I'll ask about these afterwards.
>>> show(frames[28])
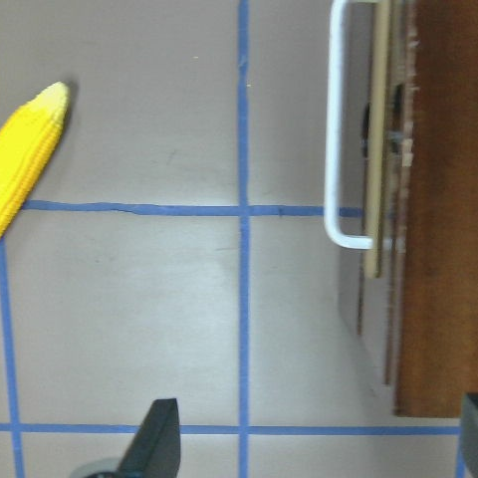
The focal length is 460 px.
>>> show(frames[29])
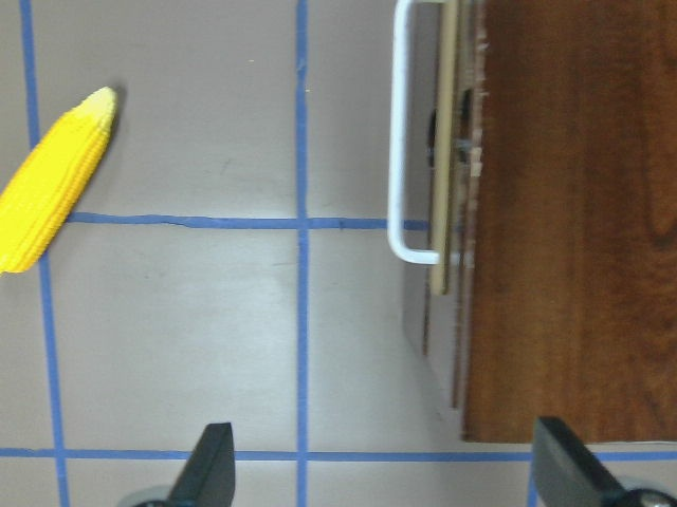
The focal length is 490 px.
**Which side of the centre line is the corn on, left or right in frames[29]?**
left

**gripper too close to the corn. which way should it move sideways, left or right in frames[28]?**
right

